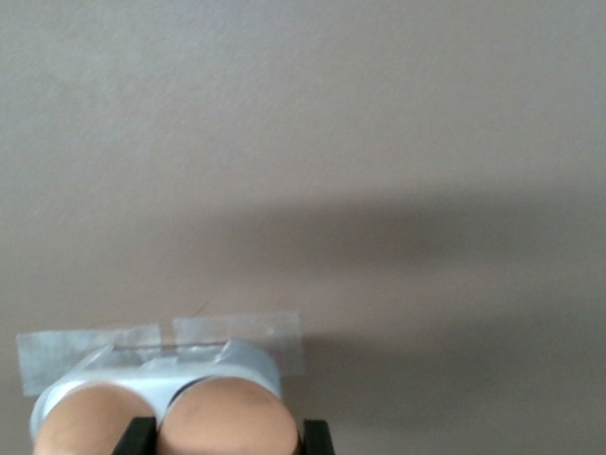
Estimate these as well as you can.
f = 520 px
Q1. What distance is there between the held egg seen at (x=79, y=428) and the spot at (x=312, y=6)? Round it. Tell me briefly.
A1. Around 19 cm, point to point.

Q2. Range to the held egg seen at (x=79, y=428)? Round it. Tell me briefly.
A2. About 18 cm.

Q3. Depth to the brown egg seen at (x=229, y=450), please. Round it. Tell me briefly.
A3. It's 14 cm away.

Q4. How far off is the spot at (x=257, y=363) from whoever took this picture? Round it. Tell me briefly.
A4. The spot at (x=257, y=363) sits about 22 cm away.

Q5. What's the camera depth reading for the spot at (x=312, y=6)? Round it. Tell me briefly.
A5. Roughly 21 cm from the viewpoint.

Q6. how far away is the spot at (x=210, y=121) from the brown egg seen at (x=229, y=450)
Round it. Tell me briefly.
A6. Straight line: 13 cm.

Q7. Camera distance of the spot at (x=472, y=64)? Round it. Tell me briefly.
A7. 22 cm from the camera.

